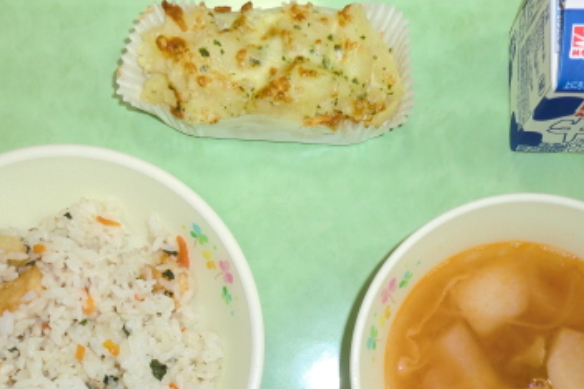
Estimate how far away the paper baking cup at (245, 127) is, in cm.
35.5
